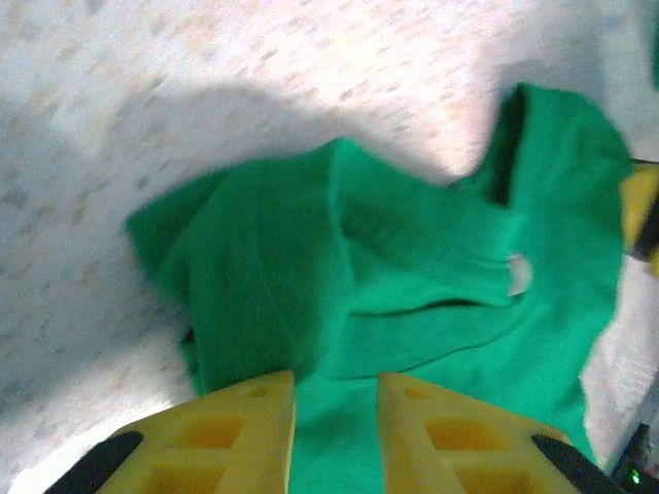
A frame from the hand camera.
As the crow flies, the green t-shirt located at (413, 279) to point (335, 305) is 41 millimeters.
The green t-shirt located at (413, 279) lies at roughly 131 millimeters from the camera.
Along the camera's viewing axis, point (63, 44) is 86 millimeters out.
